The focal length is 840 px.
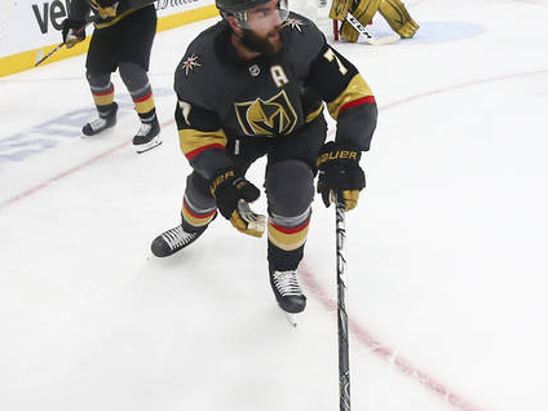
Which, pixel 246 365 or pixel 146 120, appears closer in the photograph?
pixel 246 365

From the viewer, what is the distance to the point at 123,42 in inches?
208

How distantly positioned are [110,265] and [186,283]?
0.40 meters

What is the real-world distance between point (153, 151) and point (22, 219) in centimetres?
127

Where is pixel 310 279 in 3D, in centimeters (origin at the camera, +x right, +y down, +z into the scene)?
(15, 29, 325)

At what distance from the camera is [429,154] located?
4846mm

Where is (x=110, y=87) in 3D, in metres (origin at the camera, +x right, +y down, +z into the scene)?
(-1.03, -0.74, 5.52)

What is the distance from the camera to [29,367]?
8.96ft

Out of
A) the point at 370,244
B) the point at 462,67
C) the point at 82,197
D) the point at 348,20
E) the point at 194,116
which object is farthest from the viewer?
the point at 348,20

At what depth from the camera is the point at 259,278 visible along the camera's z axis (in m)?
3.30

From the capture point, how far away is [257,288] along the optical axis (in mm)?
3207

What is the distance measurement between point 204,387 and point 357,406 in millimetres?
483

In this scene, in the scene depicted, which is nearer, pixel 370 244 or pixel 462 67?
pixel 370 244

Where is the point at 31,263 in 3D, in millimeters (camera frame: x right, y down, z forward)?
(-995, 245, 3566)

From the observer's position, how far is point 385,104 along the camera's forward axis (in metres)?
6.14

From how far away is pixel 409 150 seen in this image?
4.96 metres

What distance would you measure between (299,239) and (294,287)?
0.60ft

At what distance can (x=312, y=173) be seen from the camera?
113 inches

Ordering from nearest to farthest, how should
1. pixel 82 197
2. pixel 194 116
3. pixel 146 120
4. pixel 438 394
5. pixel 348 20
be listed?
pixel 438 394 → pixel 194 116 → pixel 82 197 → pixel 146 120 → pixel 348 20

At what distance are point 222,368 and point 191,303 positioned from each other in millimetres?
520

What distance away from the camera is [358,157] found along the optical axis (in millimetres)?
2642

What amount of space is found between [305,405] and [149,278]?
3.75ft

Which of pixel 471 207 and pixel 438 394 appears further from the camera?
pixel 471 207
